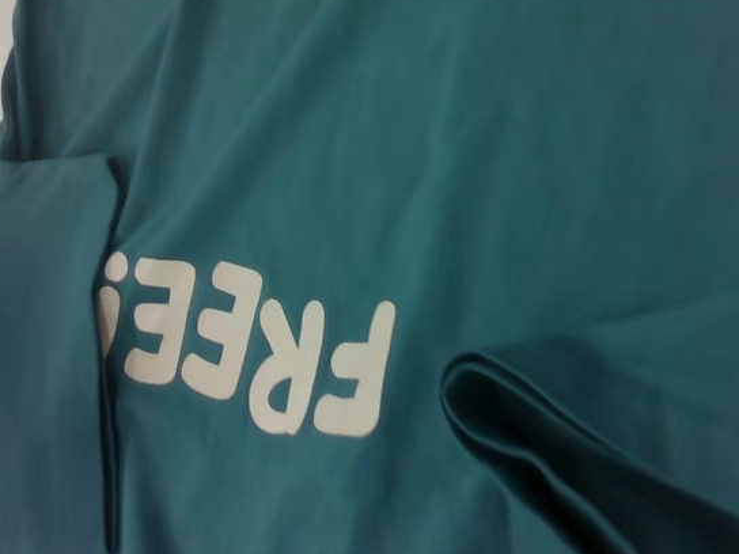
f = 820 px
Do you have the lettering in sight? (yes/no)
Yes.
